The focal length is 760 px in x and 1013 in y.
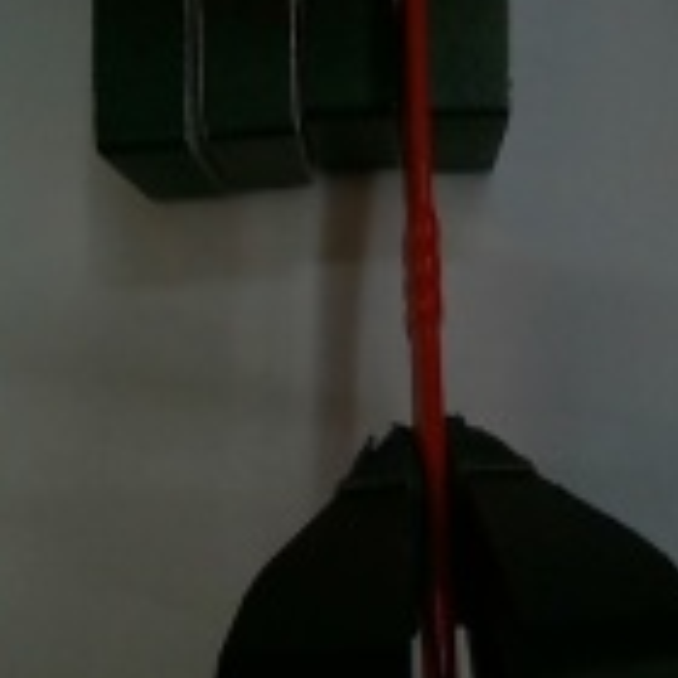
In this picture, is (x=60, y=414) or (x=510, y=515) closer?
(x=510, y=515)

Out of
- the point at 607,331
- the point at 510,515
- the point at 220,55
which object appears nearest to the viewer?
the point at 510,515

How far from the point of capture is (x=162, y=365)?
0.195 meters

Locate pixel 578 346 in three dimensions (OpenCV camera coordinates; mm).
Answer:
(59, 1, 182)

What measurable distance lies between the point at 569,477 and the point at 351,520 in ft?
0.323

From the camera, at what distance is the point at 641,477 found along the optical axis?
17.8 cm

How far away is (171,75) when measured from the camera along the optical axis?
0.525ft

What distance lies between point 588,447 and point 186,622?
104 mm

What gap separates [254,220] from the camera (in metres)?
0.194

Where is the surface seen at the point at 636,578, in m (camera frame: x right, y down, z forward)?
(0.032, 0.019, 0.079)

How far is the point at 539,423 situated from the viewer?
0.182 m

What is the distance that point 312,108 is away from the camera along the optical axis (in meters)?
0.156

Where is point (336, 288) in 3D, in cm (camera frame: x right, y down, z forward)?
(0.0, -1.0, 19.0)

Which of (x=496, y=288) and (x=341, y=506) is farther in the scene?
(x=496, y=288)

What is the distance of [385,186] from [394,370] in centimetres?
3.5

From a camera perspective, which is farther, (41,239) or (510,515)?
(41,239)

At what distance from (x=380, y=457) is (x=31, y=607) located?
0.395 ft

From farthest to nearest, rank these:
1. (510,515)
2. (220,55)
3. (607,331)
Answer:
(607,331) > (220,55) > (510,515)

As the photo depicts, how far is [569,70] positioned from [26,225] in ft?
0.464

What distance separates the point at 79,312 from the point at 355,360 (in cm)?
7.1

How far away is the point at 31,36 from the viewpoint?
0.669ft

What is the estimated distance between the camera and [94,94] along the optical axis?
0.162 meters

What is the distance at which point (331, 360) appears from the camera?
189 millimetres
